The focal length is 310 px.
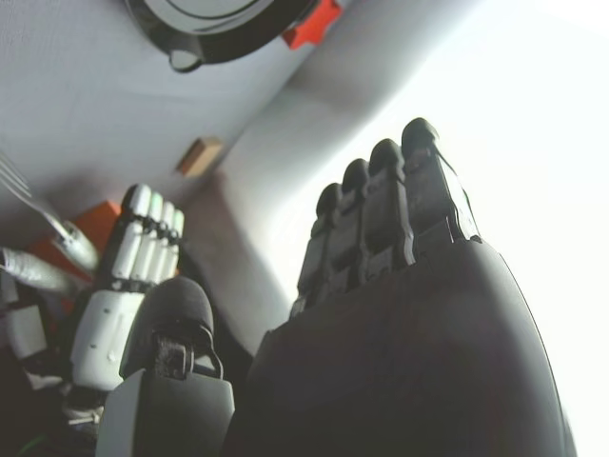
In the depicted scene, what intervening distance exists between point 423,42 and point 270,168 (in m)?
0.245

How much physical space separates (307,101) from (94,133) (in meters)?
0.241

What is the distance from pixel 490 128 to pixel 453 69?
78 mm

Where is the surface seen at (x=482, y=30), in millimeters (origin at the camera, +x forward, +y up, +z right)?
(328, 225, 166)

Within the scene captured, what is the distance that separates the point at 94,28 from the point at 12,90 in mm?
62

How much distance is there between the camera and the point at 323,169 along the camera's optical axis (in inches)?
17.06

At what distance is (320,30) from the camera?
302 millimetres

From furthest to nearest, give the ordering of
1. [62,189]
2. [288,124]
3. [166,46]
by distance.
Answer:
[288,124]
[62,189]
[166,46]

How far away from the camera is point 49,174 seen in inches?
10.36

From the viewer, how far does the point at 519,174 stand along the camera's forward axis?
0.370m

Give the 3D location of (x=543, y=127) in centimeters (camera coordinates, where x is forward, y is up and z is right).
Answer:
(34.4, 12.9, 24.1)

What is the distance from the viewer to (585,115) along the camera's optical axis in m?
0.327

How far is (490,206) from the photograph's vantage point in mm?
392

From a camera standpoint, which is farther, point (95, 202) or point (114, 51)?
point (95, 202)

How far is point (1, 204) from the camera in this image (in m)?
0.256

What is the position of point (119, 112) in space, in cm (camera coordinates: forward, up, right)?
(25.7, 10.8, -17.0)

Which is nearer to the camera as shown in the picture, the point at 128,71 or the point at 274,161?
the point at 128,71

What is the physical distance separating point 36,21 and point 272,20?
15.9cm

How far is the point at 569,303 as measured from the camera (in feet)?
1.320

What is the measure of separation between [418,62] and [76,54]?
1.050 ft

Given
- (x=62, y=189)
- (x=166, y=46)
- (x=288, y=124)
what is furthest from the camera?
(x=288, y=124)

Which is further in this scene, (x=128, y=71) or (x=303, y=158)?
(x=303, y=158)

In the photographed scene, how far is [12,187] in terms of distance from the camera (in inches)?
9.78
